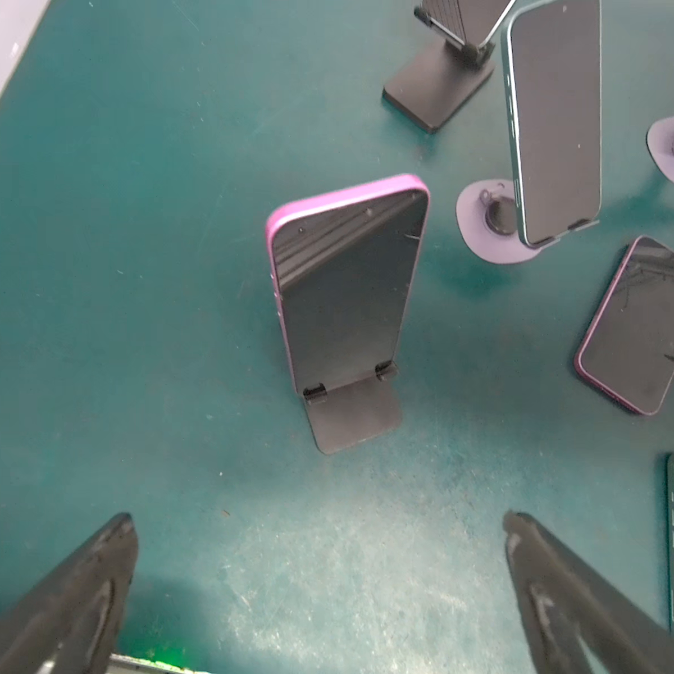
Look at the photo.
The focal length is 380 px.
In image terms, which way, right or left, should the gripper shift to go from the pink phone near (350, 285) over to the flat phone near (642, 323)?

Right

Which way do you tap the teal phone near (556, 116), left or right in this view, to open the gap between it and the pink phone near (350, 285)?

Right

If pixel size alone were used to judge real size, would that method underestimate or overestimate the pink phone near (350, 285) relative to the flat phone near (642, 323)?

Overestimate

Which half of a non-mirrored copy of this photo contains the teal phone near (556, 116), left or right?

Right

